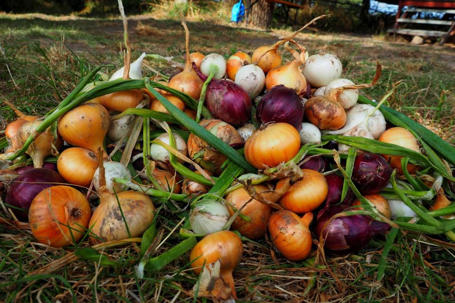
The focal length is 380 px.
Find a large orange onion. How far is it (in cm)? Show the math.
Location: (59, 216)
Edges: (36, 239), (81, 193)
Size in pixels = sqrt((81 - 36)^2 + (239 - 193)^2) = 64 px
True size: about 8.4 cm
Depth = focal length * true size / size in pixels = 380 * 8.4 / 64 = 49.9 cm
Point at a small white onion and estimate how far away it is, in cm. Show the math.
Location: (208, 217)
Edges: (190, 224), (227, 209)
Size in pixels = sqrt((227 - 190)^2 + (224 - 209)^2) = 40 px
True size: about 5.3 cm
Depth = focal length * true size / size in pixels = 380 * 5.3 / 40 = 50.4 cm
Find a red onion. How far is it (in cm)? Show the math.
Location: (346, 229)
Edges: (316, 227), (386, 229)
Size in pixels = sqrt((386 - 316)^2 + (229 - 227)^2) = 70 px
True size: about 9.4 cm
Depth = focal length * true size / size in pixels = 380 * 9.4 / 70 = 51.0 cm
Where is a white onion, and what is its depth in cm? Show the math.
Location: (322, 69)
Edges: (303, 75), (341, 63)
Size in pixels = sqrt((341 - 303)^2 + (75 - 63)^2) = 40 px
True size: about 7.2 cm
Depth = focal length * true size / size in pixels = 380 * 7.2 / 40 = 68.4 cm
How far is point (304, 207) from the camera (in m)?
0.534
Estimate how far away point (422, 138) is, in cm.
63.5
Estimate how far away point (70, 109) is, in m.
0.582
